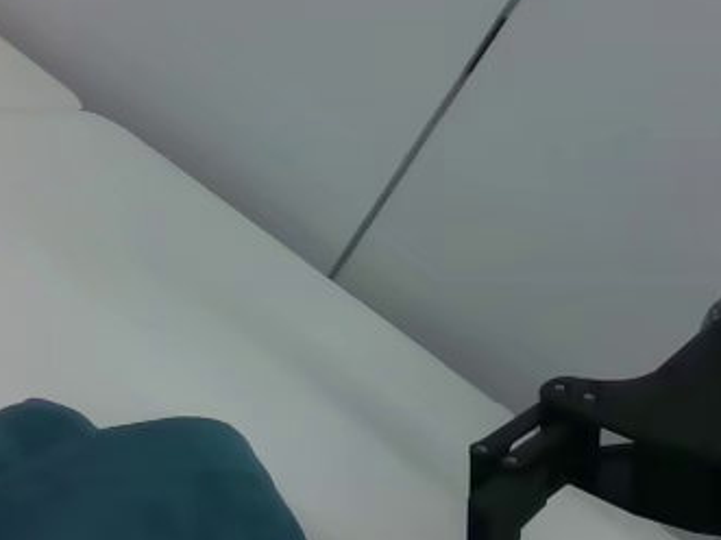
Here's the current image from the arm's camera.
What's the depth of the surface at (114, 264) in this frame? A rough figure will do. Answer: Around 68cm.
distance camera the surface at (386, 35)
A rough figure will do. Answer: Around 89cm.
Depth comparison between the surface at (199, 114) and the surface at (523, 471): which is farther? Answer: The surface at (199, 114).
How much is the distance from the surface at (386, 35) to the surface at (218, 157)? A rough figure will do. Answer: Around 15cm.
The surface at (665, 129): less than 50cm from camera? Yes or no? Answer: No.
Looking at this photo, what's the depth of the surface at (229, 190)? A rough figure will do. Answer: Around 94cm.
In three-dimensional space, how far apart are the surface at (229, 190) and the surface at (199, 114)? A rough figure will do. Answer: Around 6cm.
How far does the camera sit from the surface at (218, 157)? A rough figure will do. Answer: Around 94cm.
